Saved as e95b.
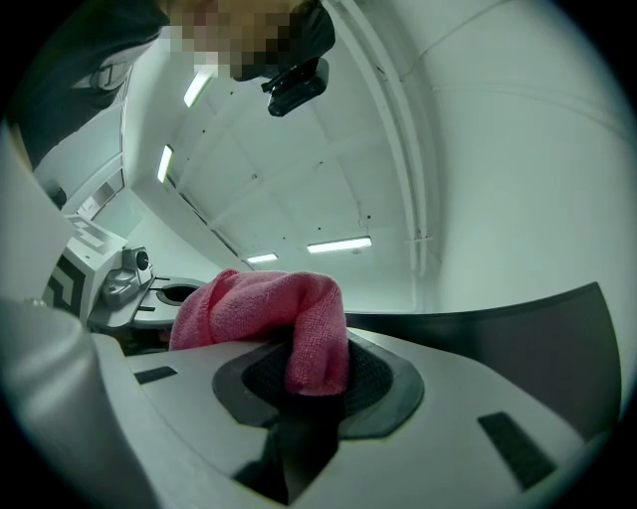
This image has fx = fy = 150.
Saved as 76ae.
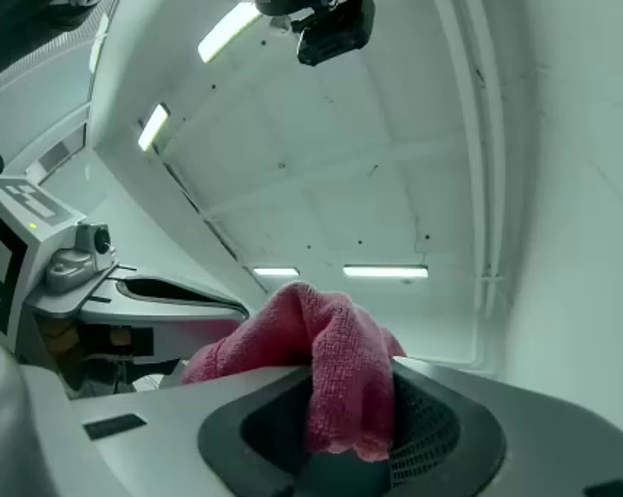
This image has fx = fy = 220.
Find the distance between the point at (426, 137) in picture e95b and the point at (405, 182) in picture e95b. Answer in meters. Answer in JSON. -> {"estimate_m": 0.66}
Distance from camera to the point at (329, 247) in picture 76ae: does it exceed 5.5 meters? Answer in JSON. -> {"estimate": false}
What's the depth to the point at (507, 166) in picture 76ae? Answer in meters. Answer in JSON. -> {"estimate_m": 1.45}
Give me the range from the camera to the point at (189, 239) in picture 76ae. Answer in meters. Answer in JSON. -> {"estimate_m": 4.52}
